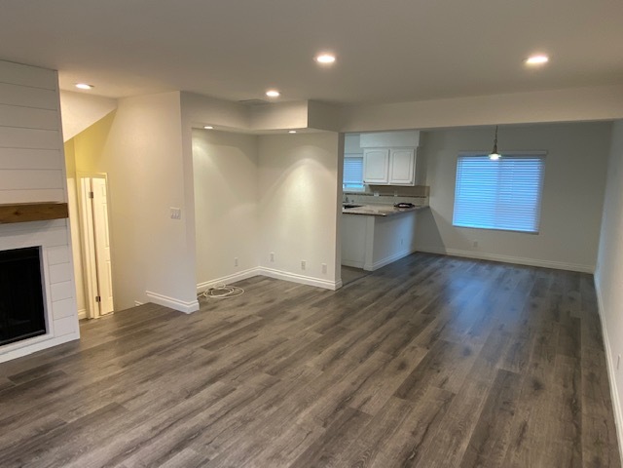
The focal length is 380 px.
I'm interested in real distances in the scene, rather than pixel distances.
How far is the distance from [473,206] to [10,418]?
7.43 meters

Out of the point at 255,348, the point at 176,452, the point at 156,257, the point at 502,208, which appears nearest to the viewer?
the point at 176,452

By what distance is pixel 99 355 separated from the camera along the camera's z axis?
11.1 ft

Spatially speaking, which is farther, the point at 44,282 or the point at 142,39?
the point at 44,282

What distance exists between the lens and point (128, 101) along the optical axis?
446cm

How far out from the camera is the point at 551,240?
269 inches

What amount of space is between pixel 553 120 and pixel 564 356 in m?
2.24

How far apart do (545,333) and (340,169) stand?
10.1ft

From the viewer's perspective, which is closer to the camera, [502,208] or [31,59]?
[31,59]

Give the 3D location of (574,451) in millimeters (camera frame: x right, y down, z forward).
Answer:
(1588, 1312, 2309)

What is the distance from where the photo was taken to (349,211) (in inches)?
264

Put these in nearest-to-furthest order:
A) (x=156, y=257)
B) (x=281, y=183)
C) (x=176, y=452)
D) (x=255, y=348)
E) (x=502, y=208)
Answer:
(x=176, y=452)
(x=255, y=348)
(x=156, y=257)
(x=281, y=183)
(x=502, y=208)

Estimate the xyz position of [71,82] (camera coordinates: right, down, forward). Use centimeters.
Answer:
(-229, -145, 366)

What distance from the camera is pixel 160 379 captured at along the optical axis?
302 cm

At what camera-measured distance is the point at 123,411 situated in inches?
103

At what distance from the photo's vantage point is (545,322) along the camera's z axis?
434 cm

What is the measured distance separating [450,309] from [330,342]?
182 cm

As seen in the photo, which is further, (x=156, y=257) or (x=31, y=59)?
(x=156, y=257)

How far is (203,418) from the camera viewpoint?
101 inches

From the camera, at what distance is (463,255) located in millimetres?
7727

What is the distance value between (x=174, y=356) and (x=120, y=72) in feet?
8.22

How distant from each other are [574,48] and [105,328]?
15.3 ft

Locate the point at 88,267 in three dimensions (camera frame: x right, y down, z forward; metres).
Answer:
(-3.16, 0.48, 5.42)
